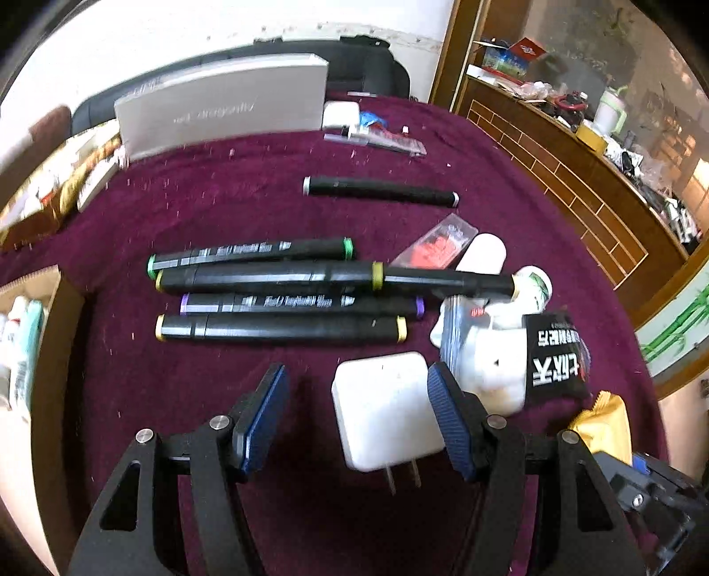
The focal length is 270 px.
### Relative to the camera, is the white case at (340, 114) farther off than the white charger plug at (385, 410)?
yes

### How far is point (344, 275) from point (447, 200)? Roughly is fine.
156 mm

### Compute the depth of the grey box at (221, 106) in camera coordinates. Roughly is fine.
238 mm

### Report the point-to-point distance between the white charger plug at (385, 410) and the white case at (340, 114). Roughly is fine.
340 mm

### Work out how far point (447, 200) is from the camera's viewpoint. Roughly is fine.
236 mm

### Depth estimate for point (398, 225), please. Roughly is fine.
215 mm

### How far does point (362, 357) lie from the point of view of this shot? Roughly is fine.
148 mm

